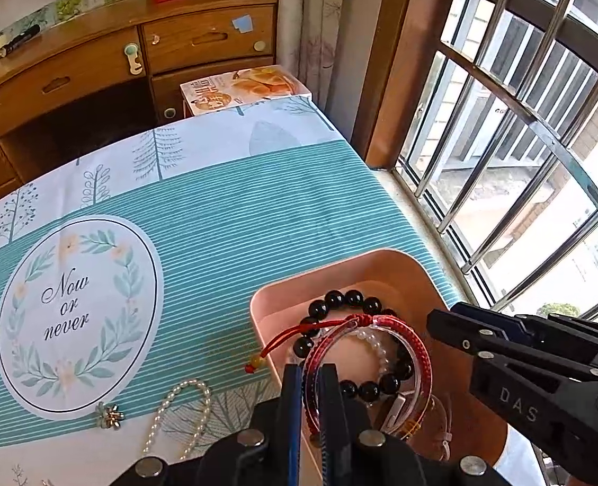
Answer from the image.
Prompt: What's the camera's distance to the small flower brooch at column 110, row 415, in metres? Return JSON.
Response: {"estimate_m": 0.186}

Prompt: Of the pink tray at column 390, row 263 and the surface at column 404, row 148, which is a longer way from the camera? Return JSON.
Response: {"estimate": "surface at column 404, row 148"}

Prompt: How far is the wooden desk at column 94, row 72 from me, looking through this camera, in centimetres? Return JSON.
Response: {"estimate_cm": 62.6}

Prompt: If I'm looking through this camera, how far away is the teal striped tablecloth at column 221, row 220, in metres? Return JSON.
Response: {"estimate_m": 0.298}

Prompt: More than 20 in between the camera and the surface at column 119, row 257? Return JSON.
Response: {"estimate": false}

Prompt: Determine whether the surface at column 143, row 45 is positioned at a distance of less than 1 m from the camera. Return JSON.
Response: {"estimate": true}

